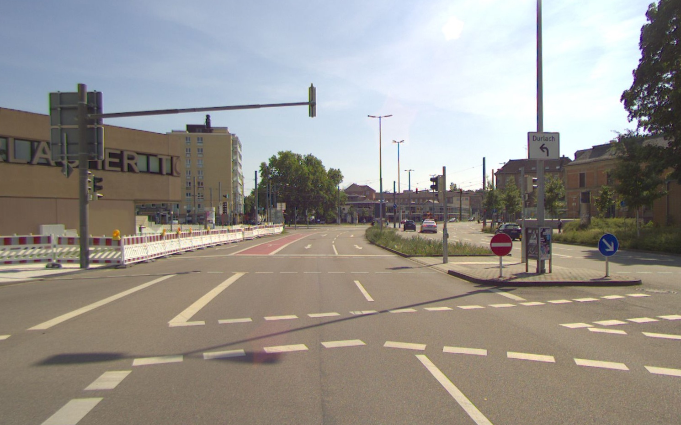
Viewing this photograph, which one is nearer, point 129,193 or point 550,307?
point 550,307

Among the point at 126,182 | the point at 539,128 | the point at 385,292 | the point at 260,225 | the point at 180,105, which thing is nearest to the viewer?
the point at 385,292

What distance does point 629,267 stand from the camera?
1409cm

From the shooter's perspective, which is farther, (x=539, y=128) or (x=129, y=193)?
(x=129, y=193)

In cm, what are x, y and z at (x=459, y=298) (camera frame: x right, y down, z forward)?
(225, 157, 846)

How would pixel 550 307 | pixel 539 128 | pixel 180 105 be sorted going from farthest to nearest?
1. pixel 180 105
2. pixel 539 128
3. pixel 550 307

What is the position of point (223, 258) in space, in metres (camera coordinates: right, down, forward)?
(-4.14, 1.58, 16.07)

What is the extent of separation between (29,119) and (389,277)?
979 inches

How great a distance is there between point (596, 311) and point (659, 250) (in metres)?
18.9

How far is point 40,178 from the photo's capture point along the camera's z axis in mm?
26448

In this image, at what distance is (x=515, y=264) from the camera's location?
13.6 metres

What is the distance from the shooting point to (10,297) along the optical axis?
8.43 m

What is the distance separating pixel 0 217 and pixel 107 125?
8.13 meters

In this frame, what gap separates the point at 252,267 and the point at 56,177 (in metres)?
20.3

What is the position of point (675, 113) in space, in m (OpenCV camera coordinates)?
(20.35, -5.77, 26.98)

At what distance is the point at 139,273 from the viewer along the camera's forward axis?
12.0m

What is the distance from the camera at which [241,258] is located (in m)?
16.0

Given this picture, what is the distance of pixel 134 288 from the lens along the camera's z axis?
9432mm

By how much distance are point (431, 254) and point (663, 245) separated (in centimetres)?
1364

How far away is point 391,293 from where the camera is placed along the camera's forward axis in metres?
8.97

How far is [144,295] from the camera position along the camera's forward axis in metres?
8.53

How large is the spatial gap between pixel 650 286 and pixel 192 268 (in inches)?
457

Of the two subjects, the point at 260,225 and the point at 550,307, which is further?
the point at 260,225
